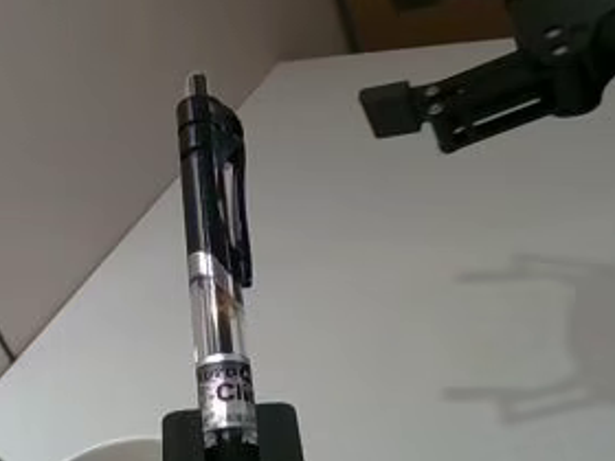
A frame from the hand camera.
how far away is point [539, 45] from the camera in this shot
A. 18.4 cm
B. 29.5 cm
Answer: B
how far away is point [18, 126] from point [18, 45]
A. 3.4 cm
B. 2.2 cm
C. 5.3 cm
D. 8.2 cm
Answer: C
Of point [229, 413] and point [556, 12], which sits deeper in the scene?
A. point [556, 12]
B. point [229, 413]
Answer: A
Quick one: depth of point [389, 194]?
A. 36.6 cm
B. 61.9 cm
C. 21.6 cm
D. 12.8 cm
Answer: B
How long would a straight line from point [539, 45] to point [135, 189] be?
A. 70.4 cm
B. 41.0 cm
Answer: B
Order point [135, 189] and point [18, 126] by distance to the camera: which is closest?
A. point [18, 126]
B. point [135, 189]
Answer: A
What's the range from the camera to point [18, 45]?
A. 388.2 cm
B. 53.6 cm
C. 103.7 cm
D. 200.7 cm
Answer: B
